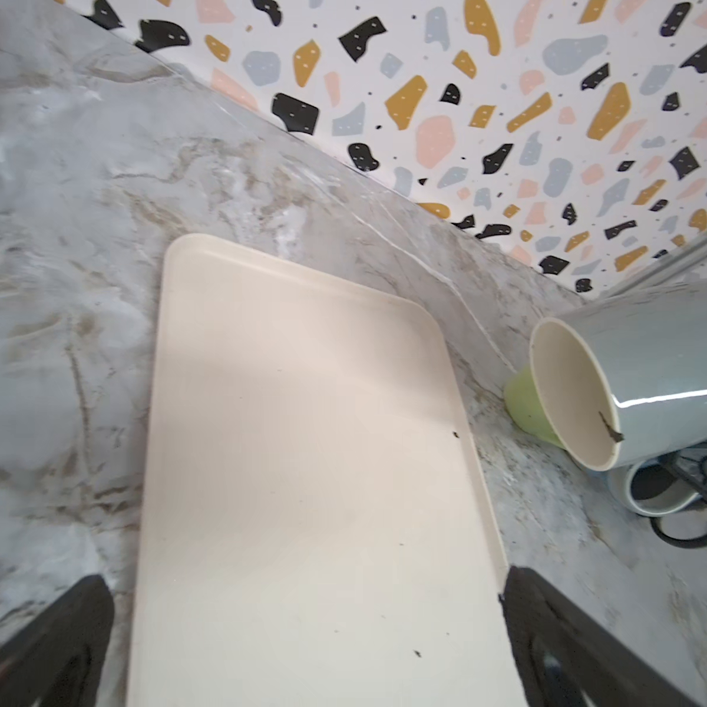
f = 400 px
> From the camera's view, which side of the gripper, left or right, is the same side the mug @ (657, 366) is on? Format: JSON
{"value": "right"}
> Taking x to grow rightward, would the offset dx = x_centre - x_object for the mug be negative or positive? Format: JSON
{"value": "negative"}
